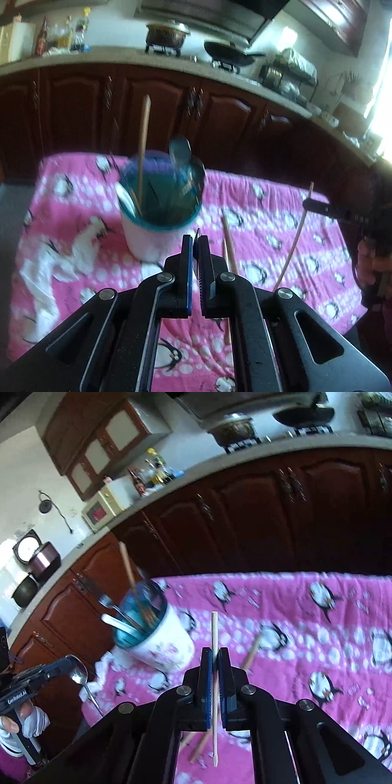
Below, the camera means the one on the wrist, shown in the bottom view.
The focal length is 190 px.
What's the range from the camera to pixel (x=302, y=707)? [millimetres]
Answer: Looks like 56 mm.
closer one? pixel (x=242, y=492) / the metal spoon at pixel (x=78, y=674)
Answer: The metal spoon at pixel (x=78, y=674).
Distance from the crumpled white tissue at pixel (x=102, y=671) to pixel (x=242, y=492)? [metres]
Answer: Straight line: 0.836 m.
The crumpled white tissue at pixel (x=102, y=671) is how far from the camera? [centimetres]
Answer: The depth is 39.0 cm.
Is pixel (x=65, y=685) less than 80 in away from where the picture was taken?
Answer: yes
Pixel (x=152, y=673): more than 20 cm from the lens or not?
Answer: yes
